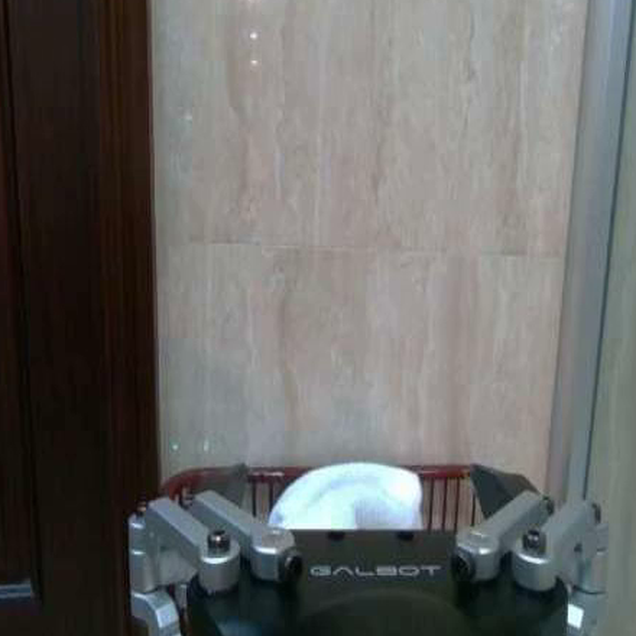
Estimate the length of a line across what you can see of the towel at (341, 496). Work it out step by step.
Real size ≈ 15.9 cm
Edge pixels: (281, 496), (421, 496)
Apparent size = 421 - 281 = 140 px
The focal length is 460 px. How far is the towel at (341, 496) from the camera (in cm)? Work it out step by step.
Depth = focal length * real size / apparent size = 460 * 15.9 / 140 = 52.2 cm
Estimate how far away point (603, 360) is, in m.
0.567
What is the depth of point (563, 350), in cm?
57.7
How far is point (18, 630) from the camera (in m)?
0.636
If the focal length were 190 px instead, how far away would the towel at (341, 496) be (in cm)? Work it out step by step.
Depth = focal length * real size / apparent size = 190 * 15.9 / 140 = 21.6 cm
